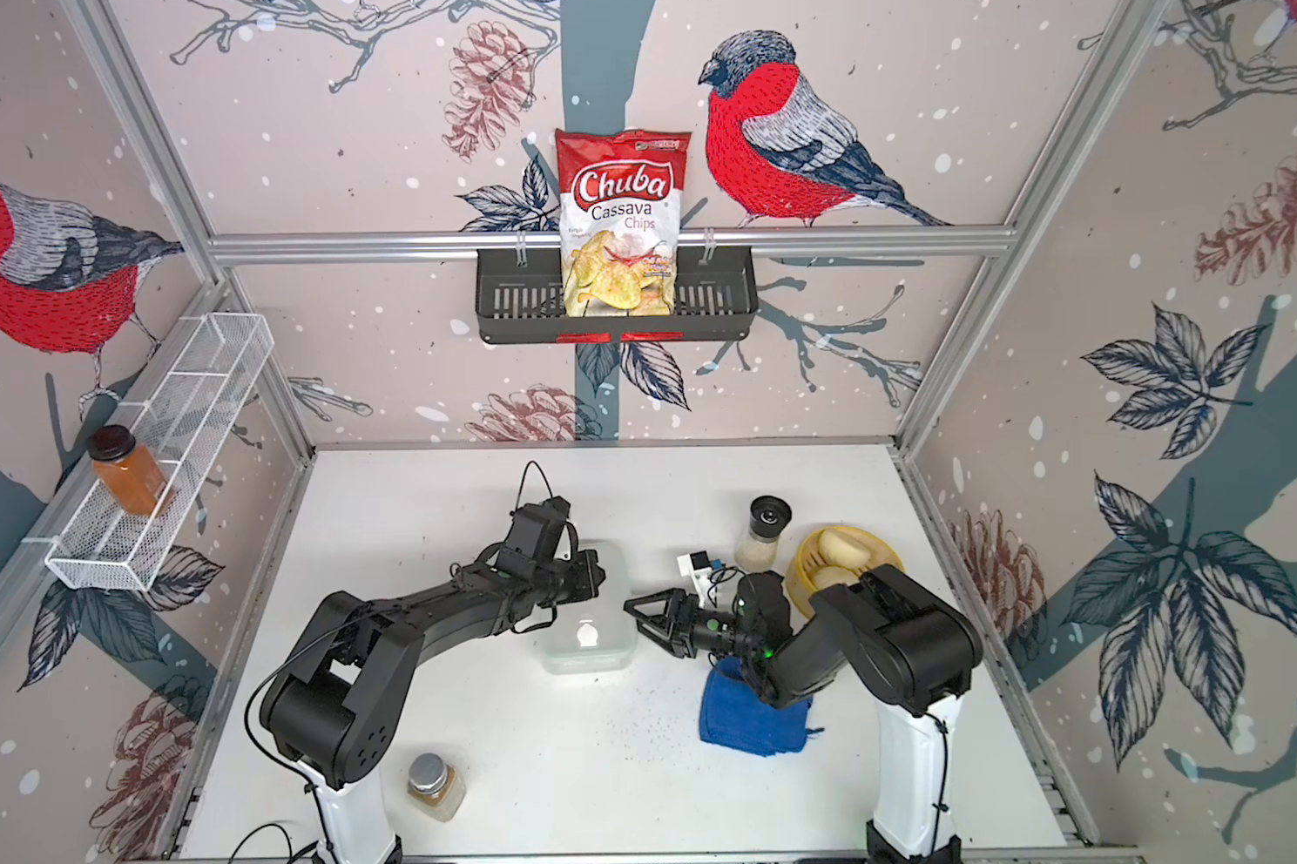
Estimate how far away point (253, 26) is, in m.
0.76
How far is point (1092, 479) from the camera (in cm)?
82.9
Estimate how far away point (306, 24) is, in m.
0.76
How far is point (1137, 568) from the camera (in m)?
0.78
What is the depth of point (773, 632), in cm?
80.5
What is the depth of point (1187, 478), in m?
0.71
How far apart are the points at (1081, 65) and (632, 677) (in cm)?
98.5
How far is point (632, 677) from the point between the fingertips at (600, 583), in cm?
14.5
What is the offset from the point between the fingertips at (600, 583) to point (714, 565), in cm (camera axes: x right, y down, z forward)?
16.7, -2.8, -1.8
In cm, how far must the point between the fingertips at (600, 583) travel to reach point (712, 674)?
20.8
